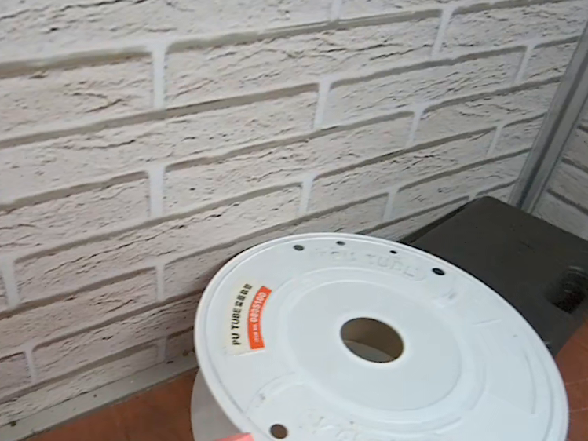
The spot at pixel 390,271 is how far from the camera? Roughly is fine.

about 54cm

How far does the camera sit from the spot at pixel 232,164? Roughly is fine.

about 49cm

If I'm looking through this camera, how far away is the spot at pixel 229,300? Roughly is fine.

about 47cm

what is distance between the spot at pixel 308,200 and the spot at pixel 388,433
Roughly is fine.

about 26cm

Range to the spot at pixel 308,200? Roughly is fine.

about 58cm

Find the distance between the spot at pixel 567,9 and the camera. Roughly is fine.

about 71cm

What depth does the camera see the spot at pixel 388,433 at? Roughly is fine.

about 39cm

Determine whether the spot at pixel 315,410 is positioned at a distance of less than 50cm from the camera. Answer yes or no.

yes

